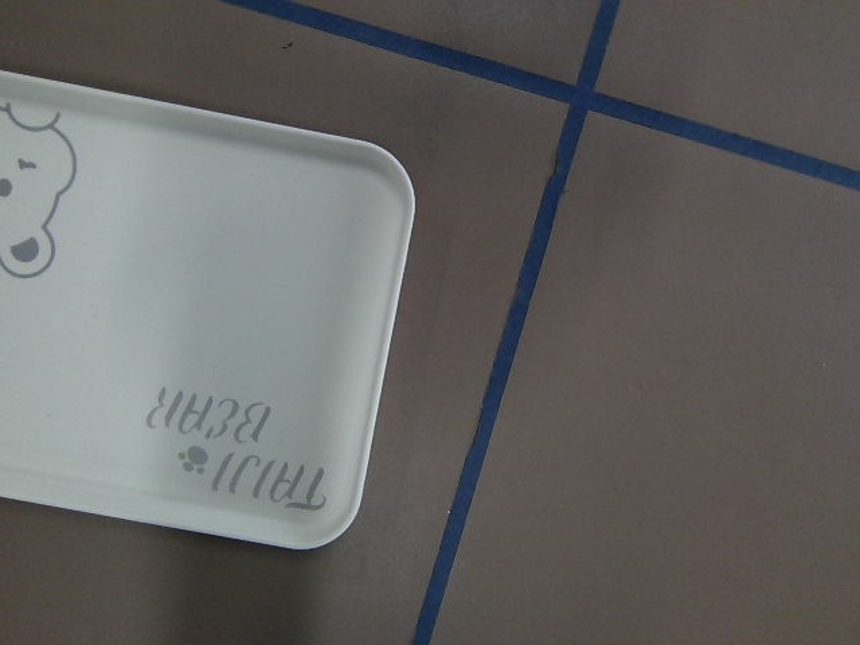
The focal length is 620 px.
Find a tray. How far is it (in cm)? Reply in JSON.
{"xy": [202, 262], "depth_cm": 33.8}
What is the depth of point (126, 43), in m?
0.329
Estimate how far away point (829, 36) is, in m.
0.339
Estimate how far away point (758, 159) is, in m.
0.343
